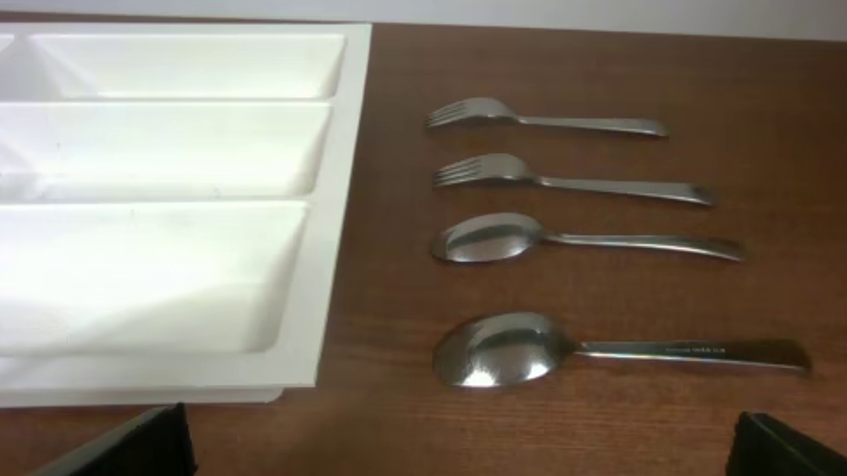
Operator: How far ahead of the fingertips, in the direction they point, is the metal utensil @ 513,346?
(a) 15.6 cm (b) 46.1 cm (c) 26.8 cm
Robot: (a) 15.6 cm
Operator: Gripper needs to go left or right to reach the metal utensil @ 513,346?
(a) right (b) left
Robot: (a) right
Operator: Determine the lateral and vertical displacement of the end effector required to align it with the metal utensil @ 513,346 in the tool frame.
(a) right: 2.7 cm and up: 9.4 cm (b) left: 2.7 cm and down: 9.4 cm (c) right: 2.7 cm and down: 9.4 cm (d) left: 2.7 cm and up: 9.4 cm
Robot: (c) right: 2.7 cm and down: 9.4 cm
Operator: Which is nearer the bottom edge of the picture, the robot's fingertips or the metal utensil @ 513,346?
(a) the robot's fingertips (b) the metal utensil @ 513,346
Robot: (a) the robot's fingertips
